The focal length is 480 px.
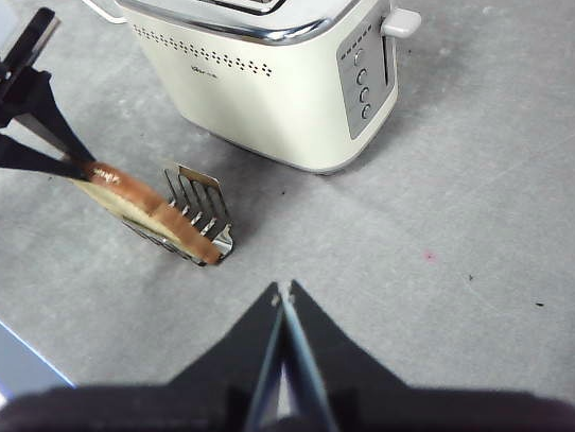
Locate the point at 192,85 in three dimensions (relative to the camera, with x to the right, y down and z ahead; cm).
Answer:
(-9.4, -12.9, 46.8)

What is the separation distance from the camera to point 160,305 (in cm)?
45.1

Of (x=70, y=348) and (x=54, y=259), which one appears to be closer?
(x=70, y=348)

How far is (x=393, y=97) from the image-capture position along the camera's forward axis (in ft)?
1.575

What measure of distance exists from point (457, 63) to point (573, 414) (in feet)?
1.775

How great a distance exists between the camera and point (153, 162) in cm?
55.7

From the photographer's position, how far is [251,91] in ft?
1.349

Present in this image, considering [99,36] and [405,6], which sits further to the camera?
[99,36]

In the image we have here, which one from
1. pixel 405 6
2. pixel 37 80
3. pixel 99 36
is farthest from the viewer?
pixel 99 36

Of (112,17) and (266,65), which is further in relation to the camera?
(112,17)

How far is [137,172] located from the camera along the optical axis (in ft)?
1.818

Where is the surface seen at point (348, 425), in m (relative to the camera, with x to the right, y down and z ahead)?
(0.008, 0.027, 0.064)

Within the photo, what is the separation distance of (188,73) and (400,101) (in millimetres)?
231

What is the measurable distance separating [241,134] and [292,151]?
0.066 metres

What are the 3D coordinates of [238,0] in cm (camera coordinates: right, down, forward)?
(-3.9, -17.0, 37.3)

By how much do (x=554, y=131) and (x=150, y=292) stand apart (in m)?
0.417

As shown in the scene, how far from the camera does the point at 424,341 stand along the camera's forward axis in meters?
0.380

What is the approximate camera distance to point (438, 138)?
0.485 m

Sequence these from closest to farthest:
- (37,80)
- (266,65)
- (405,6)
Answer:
1. (37,80)
2. (266,65)
3. (405,6)

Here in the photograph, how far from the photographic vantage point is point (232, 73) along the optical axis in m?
0.405

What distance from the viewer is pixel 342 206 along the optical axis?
18.36 inches

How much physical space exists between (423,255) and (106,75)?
509mm

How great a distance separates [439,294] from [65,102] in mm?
554
